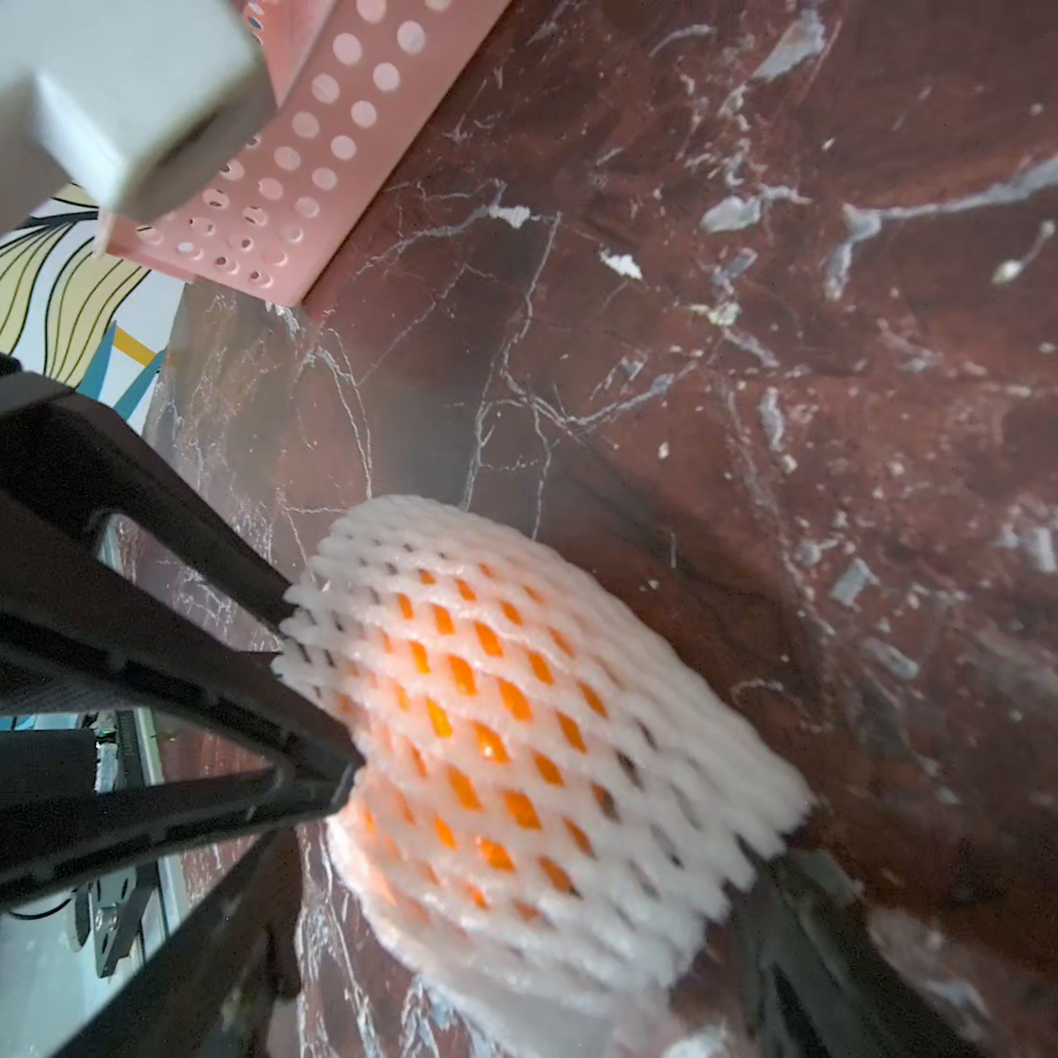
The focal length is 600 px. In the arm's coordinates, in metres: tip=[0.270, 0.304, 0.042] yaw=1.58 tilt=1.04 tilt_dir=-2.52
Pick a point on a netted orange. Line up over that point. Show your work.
Netted orange: at (500, 734)
Where the gripper would land: (511, 860)
Gap right in the image ≈ 0.002 m
Gap up in the image ≈ 0.018 m
Image right, in the arm's axes = (cos(yaw), sin(yaw)) = (cos(1.58), sin(1.58)) = (-0.009, 1.000)
Image up, in the arm's axes = (-sin(yaw), cos(yaw)) = (-1.000, -0.009)
Move = gap right × image right + gap up × image up = 0.002 × (-0.009, 1.000) + 0.018 × (-1.000, -0.009) = (-0.018, 0.002) m
New position = tip + move = (0.270, 0.304) + (-0.018, 0.002) = (0.252, 0.306) m
Length of the move = √((-0.018)² + 0.002²) = 0.018 m
Already lined up (within 0.02 m)? 0.018 < 0.02, so yes
